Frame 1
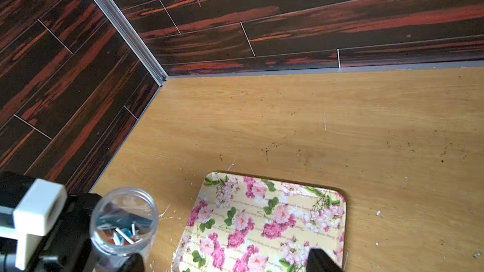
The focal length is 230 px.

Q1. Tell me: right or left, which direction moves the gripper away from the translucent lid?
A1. Right.

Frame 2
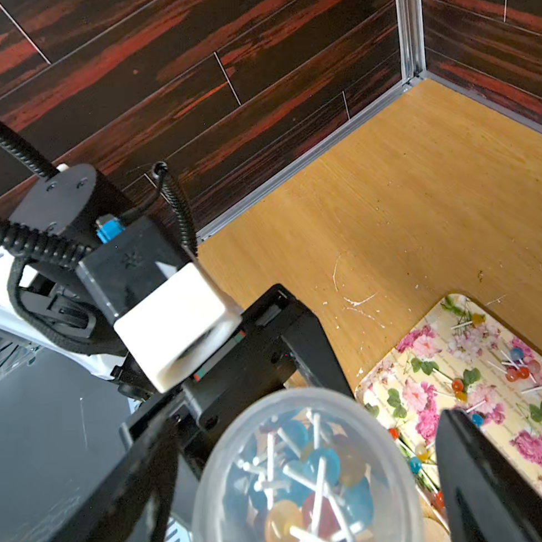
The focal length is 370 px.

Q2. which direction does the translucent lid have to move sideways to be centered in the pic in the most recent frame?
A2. Left.

